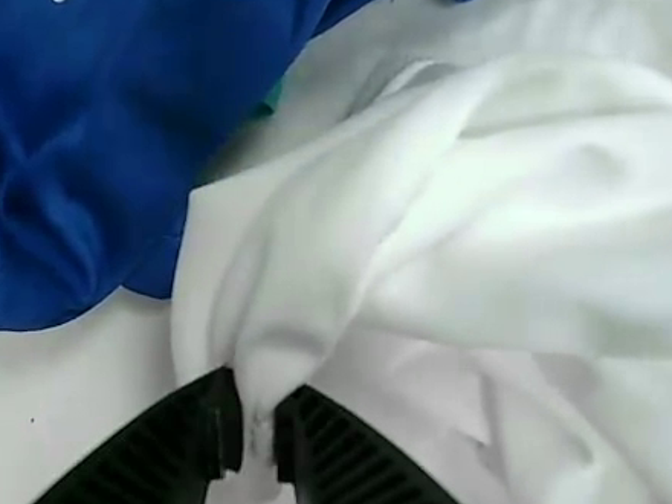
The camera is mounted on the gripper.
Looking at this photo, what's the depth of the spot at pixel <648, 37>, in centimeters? about 15.8cm
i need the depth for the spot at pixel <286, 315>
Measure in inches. about 5.5in
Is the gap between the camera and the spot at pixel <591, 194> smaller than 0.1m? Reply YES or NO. NO
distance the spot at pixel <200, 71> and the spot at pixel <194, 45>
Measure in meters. about 0.005m
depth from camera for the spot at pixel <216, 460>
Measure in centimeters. about 11.9cm
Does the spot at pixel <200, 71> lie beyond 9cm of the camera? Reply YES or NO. YES
